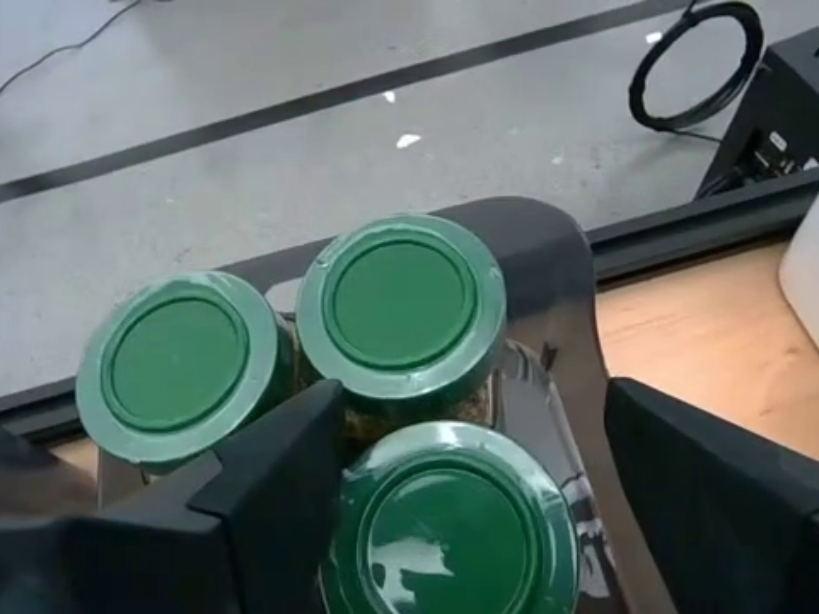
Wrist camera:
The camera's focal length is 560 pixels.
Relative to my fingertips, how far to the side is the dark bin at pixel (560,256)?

right by 2.9 cm

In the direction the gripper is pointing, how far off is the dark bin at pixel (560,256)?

5.1 cm

